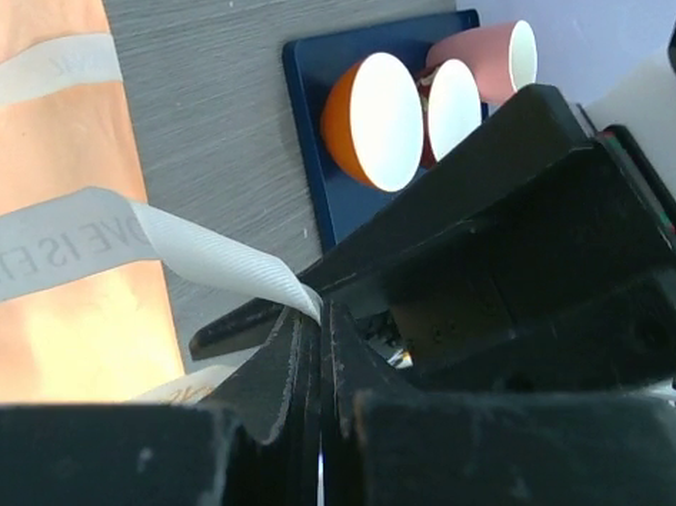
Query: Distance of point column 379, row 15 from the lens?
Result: 0.552 meters
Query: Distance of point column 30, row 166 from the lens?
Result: 0.256 meters
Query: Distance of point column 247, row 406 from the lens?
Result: 0.076 meters
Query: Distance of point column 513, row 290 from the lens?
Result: 0.145 meters
